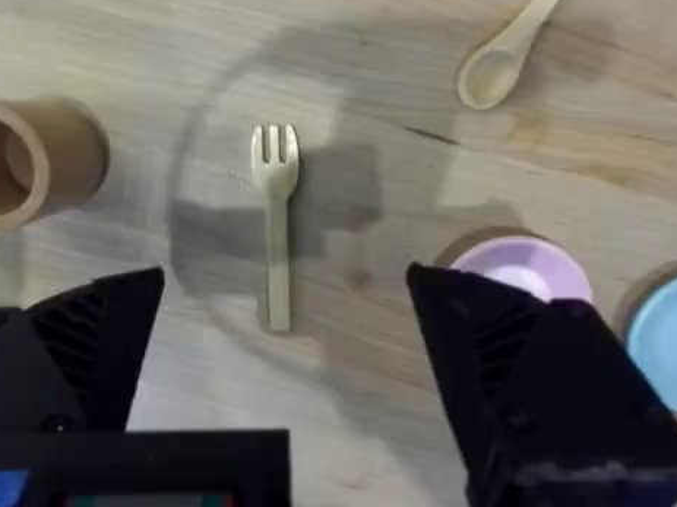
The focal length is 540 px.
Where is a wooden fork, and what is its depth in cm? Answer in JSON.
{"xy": [275, 146], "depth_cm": 28.1}
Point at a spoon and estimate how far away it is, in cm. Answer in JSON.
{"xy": [489, 73], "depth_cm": 26.0}
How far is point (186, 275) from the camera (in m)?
0.303
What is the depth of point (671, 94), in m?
0.257
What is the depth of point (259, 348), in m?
0.308
